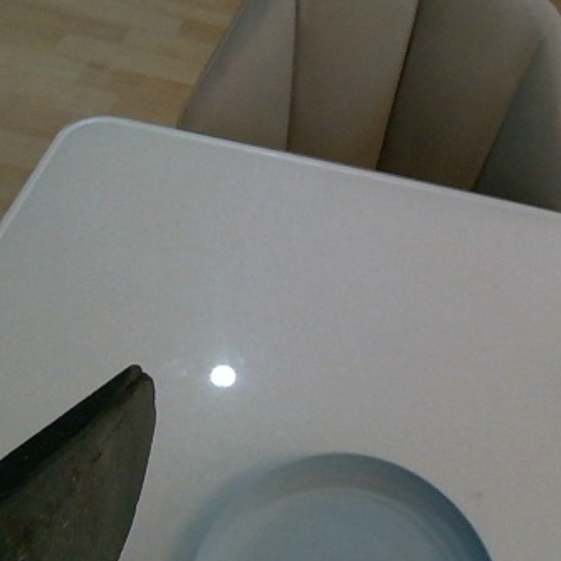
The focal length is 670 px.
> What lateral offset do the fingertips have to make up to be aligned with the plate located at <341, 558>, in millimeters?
Just about 24mm to the left.
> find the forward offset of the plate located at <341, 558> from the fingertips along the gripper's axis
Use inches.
That'd be 7.9in.
